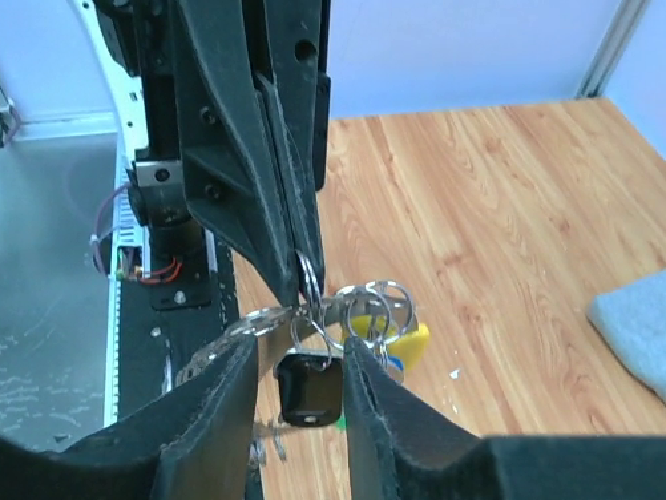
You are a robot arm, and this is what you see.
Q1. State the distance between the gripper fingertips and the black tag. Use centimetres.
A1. 1.6 centimeters.

